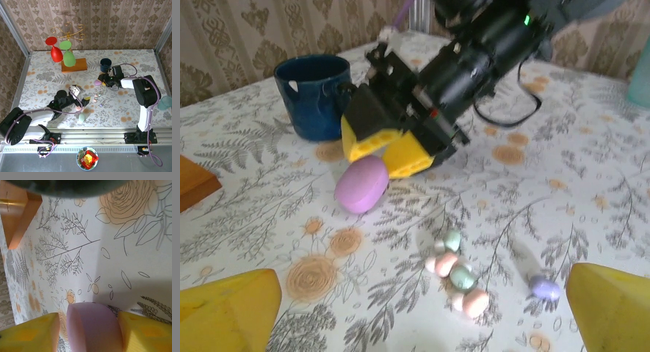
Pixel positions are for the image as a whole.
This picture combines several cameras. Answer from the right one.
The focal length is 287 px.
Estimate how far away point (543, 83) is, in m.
0.520
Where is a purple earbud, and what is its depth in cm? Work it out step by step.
Location: (543, 286)
Endpoints: (538, 298), (550, 280)
Apparent size = √((550 − 538)² + (298 − 280)²) = 22 px
True size ≈ 1.6 cm
Distance = focal length × true size / apparent size = 287 × 1.6 / 22 = 20.9 cm
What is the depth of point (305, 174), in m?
0.328
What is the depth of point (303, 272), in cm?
23.7
